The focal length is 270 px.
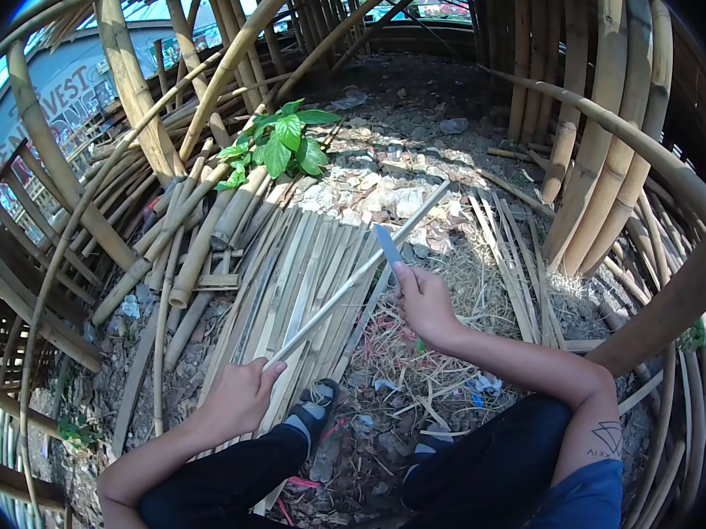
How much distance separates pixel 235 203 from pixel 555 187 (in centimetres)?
138.5

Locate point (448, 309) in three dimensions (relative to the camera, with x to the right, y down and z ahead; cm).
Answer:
(12.0, 5.6, 32.3)

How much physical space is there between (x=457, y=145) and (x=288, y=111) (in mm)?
910

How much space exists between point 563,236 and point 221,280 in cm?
112.3

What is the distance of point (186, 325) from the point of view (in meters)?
0.80

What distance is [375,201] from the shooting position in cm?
110.5

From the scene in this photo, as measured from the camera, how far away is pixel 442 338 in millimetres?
308

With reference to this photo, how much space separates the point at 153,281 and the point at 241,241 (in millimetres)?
383

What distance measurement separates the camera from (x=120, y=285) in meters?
0.90

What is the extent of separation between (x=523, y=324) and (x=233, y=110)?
6.549 ft

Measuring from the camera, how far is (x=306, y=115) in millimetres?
1050

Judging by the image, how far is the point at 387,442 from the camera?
579mm

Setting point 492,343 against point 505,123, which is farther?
point 505,123

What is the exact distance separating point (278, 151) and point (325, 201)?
30.0 cm

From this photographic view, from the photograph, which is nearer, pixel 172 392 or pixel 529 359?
pixel 529 359

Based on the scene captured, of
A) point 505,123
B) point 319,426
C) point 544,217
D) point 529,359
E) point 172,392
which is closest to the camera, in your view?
point 529,359

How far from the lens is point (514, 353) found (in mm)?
267

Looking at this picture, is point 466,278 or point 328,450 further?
point 466,278

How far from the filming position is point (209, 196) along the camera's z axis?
41.73 inches

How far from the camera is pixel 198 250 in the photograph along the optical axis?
83.0 cm

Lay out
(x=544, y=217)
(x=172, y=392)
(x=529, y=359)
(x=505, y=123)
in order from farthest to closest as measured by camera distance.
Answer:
(x=505, y=123), (x=544, y=217), (x=172, y=392), (x=529, y=359)

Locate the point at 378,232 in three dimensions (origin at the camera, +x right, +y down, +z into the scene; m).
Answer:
(0.034, -0.043, 0.361)

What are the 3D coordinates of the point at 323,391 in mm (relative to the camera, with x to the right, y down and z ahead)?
(-71, 309, 609)
